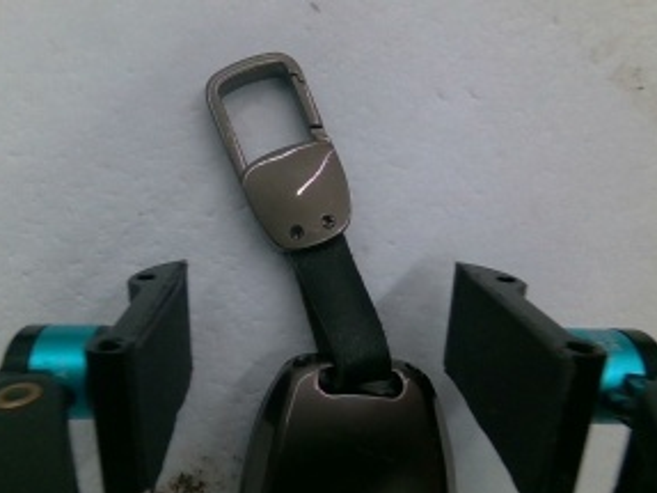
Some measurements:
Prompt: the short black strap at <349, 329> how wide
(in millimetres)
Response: About 12 mm

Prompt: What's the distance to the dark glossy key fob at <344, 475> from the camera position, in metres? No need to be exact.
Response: About 0.09 m

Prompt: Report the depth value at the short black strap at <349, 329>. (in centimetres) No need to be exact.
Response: About 9 cm

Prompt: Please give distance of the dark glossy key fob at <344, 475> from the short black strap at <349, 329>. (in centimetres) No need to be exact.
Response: About 3 cm

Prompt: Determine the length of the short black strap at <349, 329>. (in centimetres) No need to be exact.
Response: About 3 cm

